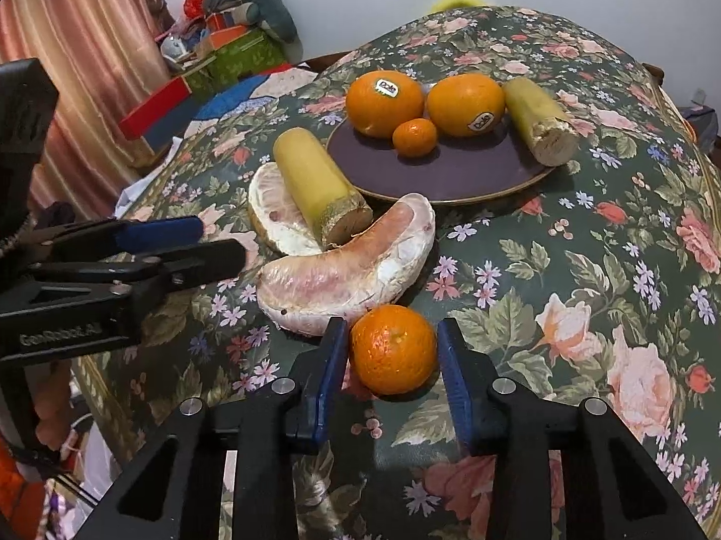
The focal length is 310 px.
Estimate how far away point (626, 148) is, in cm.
20.1
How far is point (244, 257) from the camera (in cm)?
13.7
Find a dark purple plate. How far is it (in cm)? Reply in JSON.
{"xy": [470, 169], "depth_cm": 21.0}
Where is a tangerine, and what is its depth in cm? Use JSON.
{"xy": [394, 358], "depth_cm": 10.8}
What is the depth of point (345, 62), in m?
0.585
